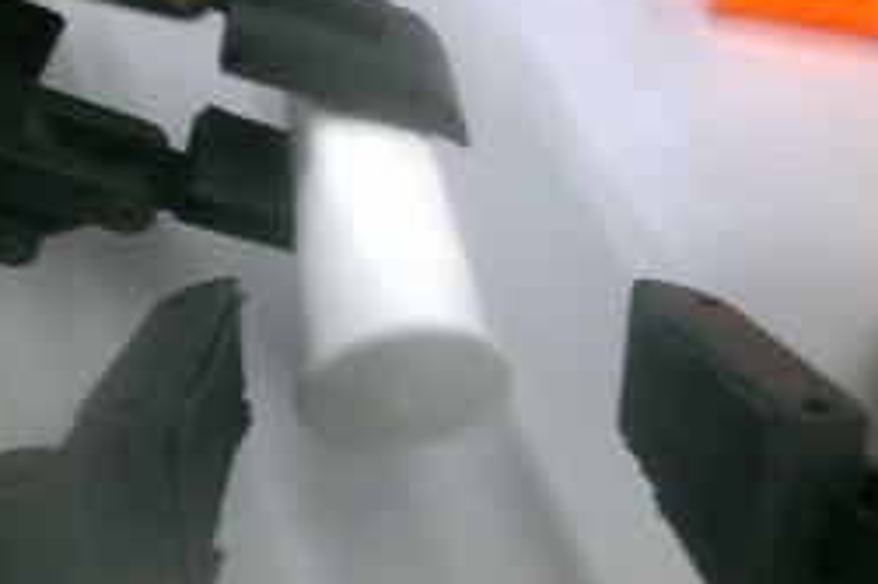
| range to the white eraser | 9.8 centimeters. |
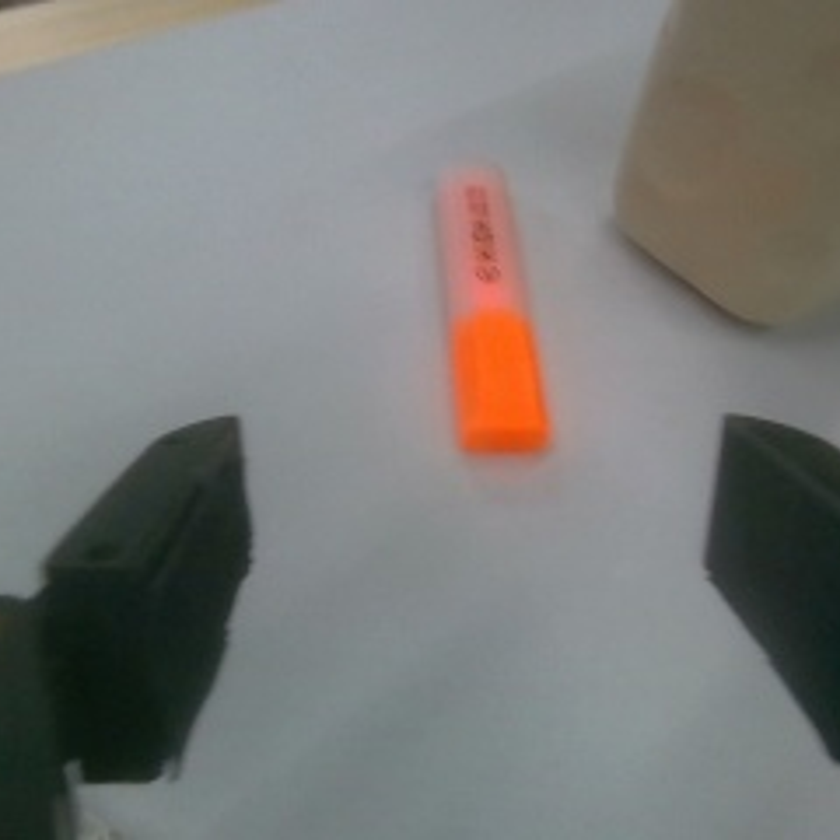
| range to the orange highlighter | 21.5 centimeters. |
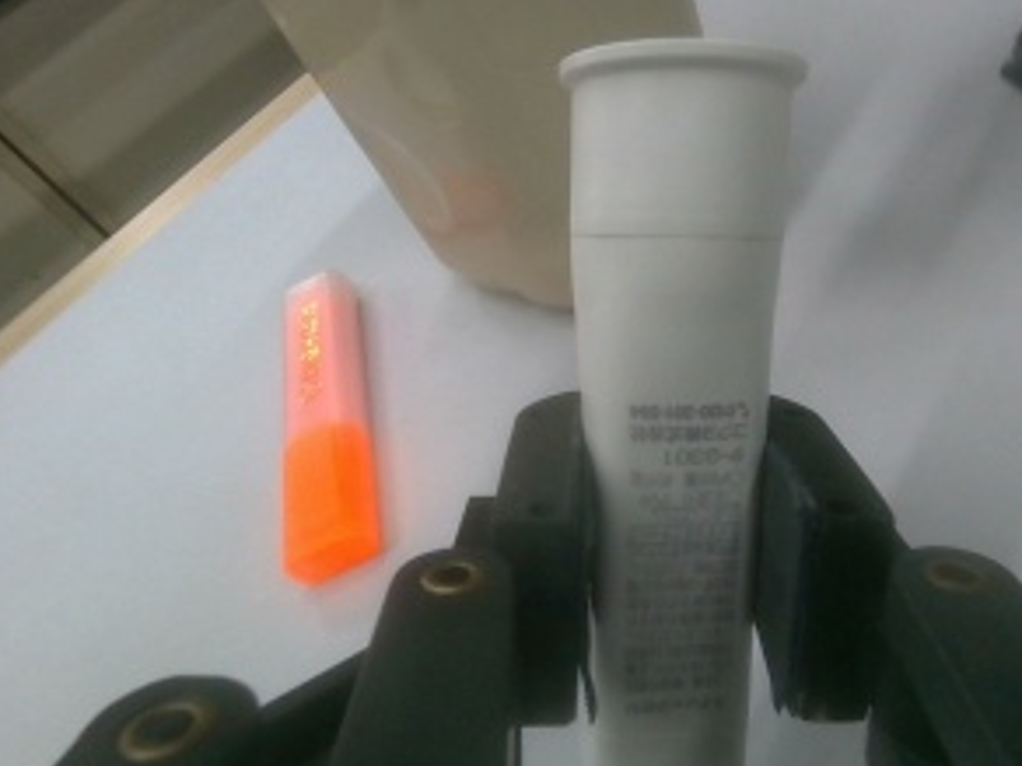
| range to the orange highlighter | 19.1 centimeters. |
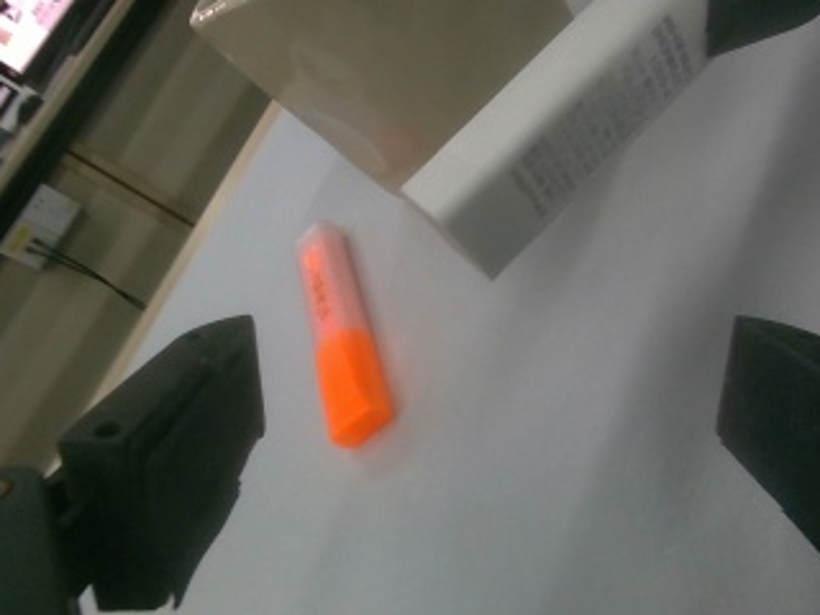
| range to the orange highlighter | 19.6 centimeters. |
